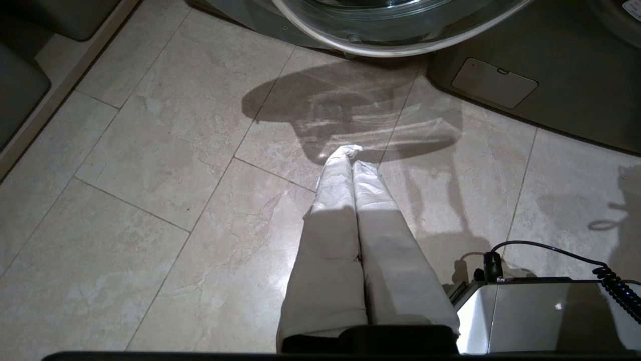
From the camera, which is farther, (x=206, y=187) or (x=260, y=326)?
(x=206, y=187)

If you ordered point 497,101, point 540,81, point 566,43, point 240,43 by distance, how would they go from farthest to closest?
point 240,43
point 497,101
point 540,81
point 566,43

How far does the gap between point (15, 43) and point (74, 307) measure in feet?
2.310

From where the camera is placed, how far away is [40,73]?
2.572ft

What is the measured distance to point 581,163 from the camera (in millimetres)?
780

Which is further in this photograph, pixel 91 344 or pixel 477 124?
pixel 477 124

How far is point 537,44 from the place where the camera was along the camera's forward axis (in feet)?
1.962

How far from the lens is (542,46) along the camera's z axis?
0.595m

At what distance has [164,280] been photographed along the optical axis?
70.9 cm

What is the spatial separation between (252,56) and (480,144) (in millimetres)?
636

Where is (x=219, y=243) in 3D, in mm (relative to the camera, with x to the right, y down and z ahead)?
(-228, 138, 732)

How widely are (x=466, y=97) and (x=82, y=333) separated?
103.3 centimetres

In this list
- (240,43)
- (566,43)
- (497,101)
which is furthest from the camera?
(240,43)

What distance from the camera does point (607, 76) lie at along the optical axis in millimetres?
605

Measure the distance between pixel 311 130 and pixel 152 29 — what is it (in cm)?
55.1

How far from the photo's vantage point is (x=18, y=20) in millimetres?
871

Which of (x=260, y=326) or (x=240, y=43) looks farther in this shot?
(x=240, y=43)

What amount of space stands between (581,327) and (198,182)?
0.760 m

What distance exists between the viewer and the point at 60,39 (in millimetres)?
851

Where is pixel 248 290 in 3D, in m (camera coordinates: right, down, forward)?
(-0.155, 0.233, 0.701)

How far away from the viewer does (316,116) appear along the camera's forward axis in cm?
82.6

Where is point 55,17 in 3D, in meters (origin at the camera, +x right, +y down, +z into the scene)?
(-0.632, -0.392, 0.769)

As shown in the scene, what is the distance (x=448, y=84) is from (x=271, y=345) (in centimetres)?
72.9
